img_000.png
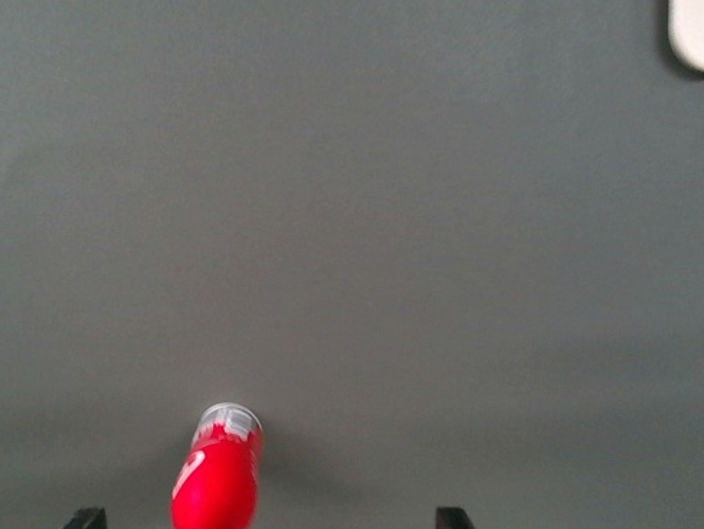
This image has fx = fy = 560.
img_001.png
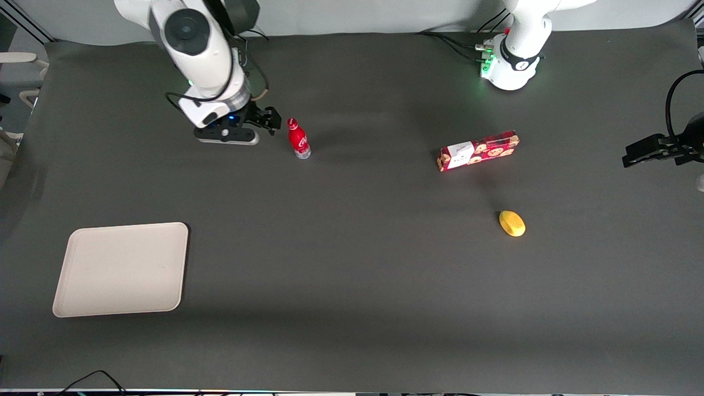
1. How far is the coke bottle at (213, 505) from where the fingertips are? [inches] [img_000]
7.0 in
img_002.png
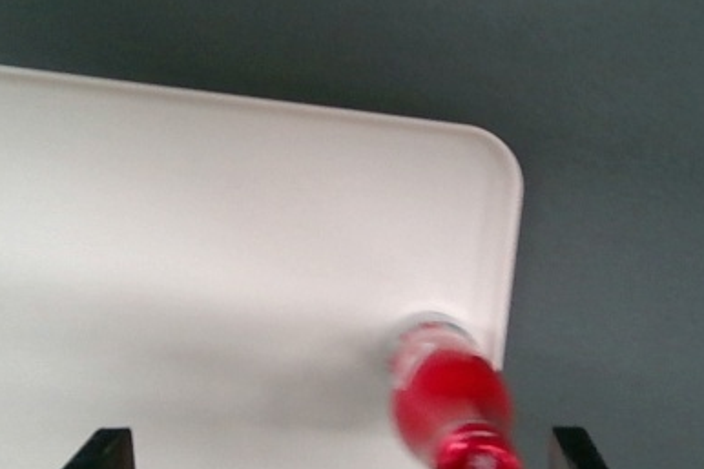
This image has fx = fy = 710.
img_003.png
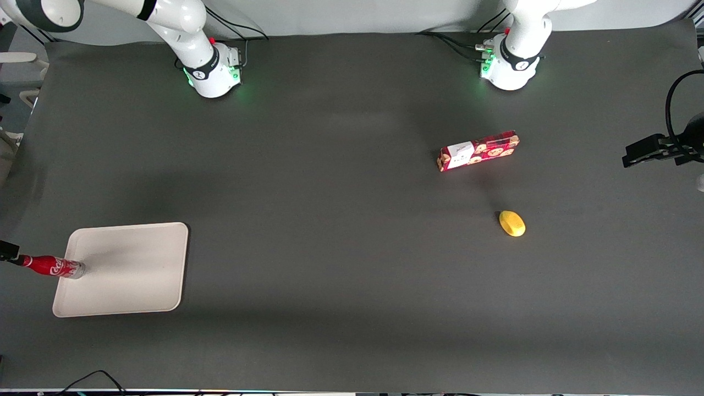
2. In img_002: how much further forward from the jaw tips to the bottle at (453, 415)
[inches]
3.4 in
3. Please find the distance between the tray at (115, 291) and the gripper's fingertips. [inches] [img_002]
10.1 in
